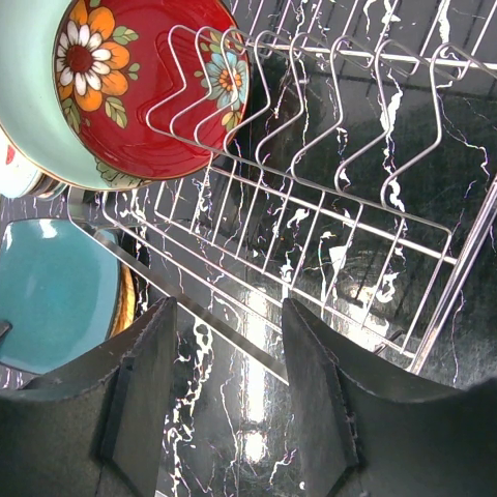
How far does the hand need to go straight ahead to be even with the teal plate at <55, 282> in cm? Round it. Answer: 21 centimetres
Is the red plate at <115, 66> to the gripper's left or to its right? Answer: left
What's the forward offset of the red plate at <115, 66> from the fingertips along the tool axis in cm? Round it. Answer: 23 centimetres
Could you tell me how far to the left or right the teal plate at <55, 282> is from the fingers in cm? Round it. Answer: 21 centimetres to the left
